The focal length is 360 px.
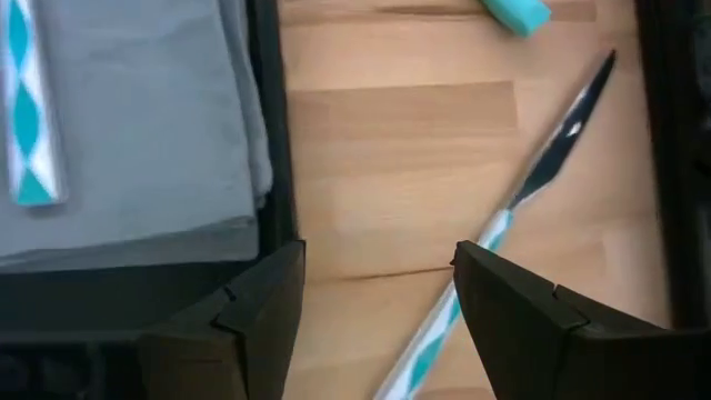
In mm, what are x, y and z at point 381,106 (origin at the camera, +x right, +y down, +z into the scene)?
(14, -46, 182)

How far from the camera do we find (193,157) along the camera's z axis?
0.527ft

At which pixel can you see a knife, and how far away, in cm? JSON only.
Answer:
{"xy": [522, 200], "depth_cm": 18.9}

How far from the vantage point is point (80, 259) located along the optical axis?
0.159m

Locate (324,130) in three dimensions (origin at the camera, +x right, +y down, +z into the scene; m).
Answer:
(-0.014, -0.033, 0.177)

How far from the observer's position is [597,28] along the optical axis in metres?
0.198

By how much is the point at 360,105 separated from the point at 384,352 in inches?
4.88

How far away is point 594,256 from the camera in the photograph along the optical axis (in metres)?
0.195

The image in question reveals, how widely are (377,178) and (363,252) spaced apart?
0.037 meters

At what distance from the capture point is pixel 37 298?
160 millimetres

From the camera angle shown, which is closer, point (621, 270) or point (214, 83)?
point (214, 83)

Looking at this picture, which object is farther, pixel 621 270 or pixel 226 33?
pixel 621 270

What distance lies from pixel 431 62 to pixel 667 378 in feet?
0.552

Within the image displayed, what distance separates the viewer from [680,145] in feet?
0.635

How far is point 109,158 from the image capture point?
0.157 metres

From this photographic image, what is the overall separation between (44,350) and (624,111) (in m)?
0.252

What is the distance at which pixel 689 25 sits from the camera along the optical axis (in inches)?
7.57

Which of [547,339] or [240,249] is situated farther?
[240,249]
